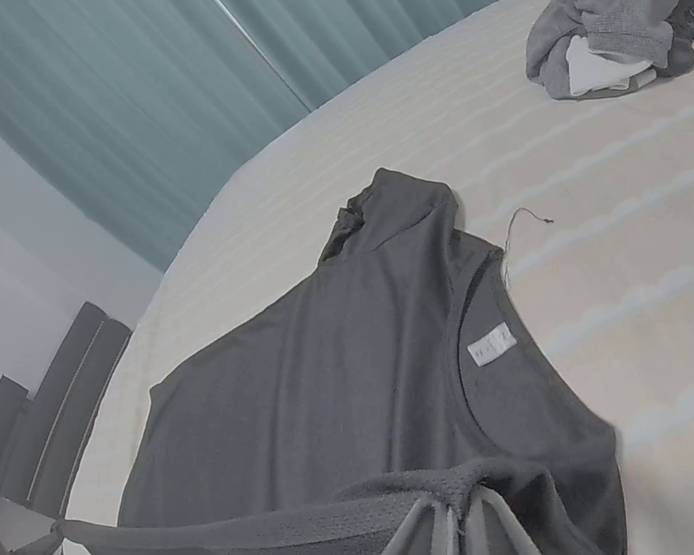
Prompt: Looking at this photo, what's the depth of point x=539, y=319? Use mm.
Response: Approximately 227mm.

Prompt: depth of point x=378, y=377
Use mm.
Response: Approximately 292mm.

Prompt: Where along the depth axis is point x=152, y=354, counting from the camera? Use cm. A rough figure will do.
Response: Approximately 80cm.

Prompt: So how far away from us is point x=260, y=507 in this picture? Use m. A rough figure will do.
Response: Approximately 0.29m.

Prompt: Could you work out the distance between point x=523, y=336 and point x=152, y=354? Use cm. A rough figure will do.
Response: Approximately 80cm.

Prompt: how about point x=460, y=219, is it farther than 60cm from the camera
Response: No.

